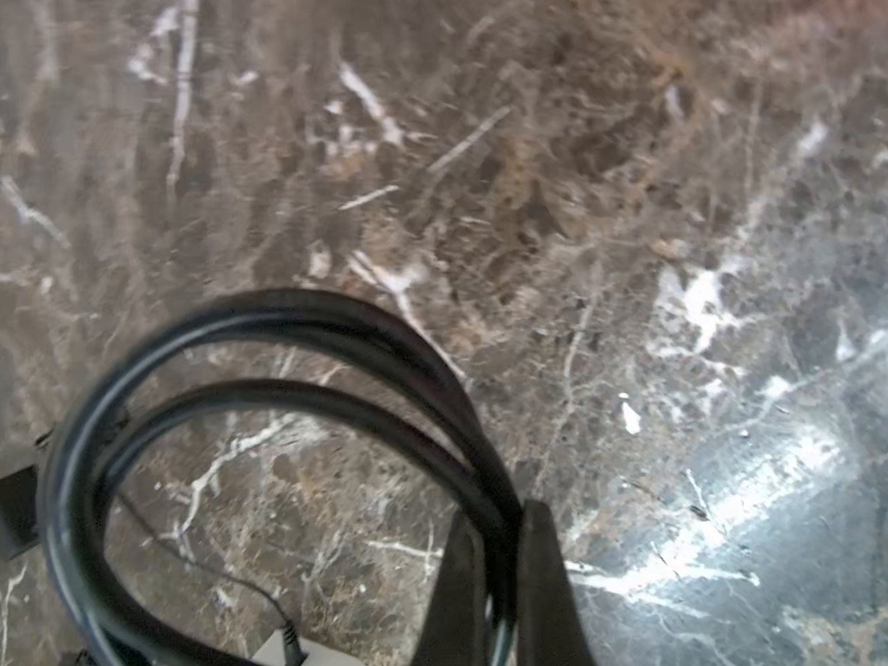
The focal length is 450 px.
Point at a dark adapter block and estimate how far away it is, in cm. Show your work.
Pixel: (8, 497)
Edge pixels: (0, 479), (31, 548)
Apparent size = √((31 - 0)² + (548 - 479)²) = 76 px
Actual size ≈ 5.1 cm
Distance from the camera = focal length · actual size / apparent size = 450 · 5.1 / 76 = 30.2 cm
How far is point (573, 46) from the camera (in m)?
0.151
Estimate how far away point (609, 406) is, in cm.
16.9
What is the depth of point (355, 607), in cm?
23.7
